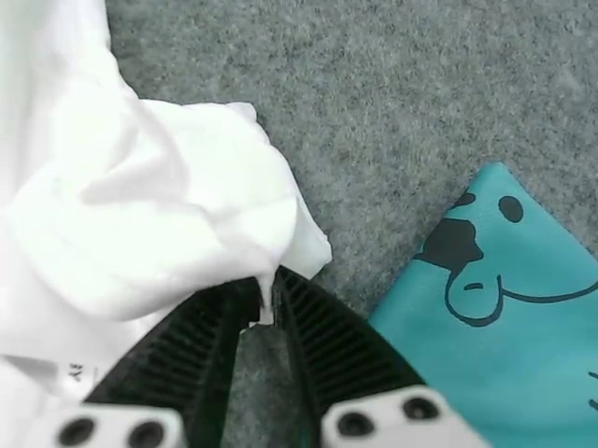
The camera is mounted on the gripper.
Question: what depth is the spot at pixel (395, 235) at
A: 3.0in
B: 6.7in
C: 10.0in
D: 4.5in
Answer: B

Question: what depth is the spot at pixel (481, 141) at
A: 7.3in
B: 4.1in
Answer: A

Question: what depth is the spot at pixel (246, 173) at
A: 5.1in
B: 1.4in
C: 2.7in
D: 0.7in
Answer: A

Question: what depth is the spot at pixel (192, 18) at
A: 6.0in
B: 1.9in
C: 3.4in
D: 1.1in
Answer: A

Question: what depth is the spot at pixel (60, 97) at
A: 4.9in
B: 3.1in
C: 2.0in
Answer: A

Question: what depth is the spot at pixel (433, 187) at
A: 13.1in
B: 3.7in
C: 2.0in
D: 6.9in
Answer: D

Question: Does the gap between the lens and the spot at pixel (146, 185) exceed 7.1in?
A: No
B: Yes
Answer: A

